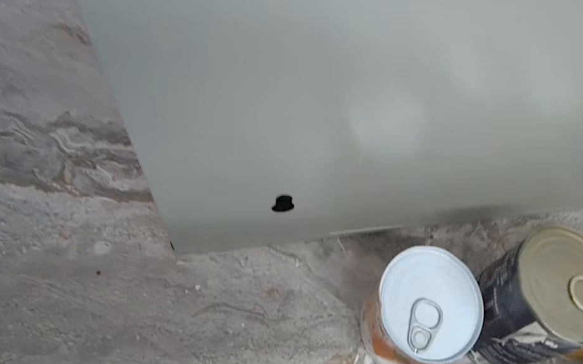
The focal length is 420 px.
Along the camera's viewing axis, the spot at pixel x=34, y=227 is 34.6 cm out.
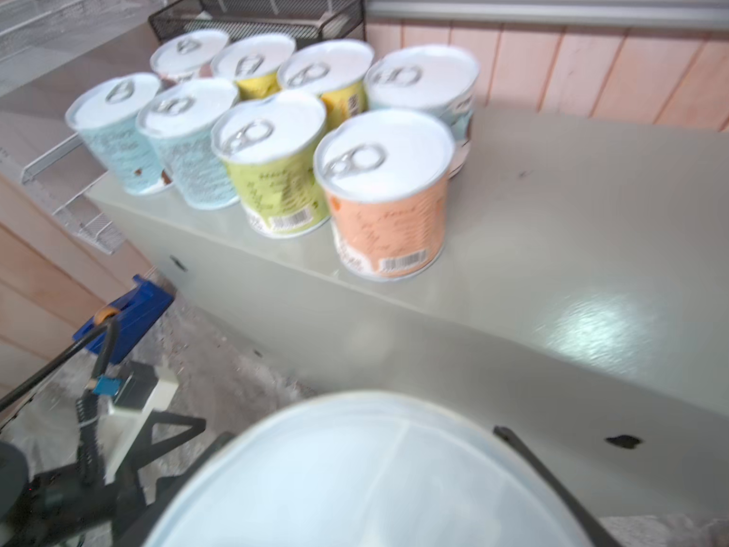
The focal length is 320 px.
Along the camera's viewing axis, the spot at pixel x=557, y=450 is 25.3 cm out.
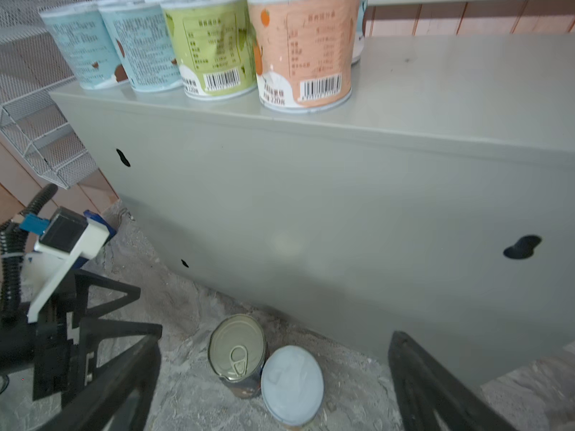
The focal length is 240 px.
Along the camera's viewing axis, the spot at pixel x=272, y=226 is 25.7 cm out.
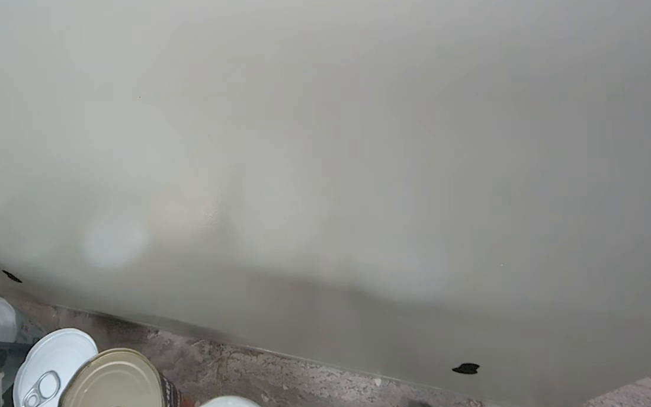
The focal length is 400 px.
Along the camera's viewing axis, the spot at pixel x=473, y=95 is 12.7 cm out.
